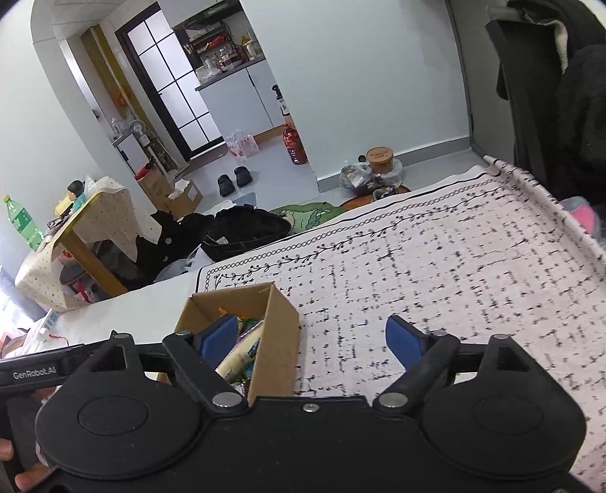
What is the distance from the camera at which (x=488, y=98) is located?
0.974 meters

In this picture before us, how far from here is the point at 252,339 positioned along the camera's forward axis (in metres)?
0.349

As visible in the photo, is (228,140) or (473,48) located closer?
(473,48)

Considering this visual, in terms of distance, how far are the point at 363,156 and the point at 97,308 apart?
4.436 feet

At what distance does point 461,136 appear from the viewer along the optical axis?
51.76 inches

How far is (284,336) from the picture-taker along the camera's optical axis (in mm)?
352

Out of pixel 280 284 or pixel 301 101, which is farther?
pixel 301 101

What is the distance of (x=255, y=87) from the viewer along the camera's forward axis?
6.973 ft

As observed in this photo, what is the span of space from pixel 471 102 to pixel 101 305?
180.5cm

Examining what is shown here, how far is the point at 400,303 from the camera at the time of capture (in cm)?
37.7

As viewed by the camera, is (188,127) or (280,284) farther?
(188,127)

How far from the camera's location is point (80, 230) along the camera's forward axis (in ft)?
3.342

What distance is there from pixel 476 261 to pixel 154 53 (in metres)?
3.335

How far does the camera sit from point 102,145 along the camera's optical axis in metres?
1.305

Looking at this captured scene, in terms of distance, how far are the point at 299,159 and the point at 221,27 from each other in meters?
1.757

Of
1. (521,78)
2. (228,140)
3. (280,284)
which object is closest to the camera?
(521,78)

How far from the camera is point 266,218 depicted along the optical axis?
4.184 ft

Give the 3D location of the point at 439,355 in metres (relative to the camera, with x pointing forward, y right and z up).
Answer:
(0.075, 0.039, -0.032)

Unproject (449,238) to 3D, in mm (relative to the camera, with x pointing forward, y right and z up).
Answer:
(406, 215, 19)

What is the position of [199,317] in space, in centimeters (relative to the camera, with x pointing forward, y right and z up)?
(42.1, -17.8, -10.7)

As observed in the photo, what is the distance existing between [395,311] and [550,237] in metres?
0.277

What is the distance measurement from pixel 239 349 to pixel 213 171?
237.8cm

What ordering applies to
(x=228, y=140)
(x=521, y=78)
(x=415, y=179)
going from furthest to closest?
1. (x=228, y=140)
2. (x=415, y=179)
3. (x=521, y=78)
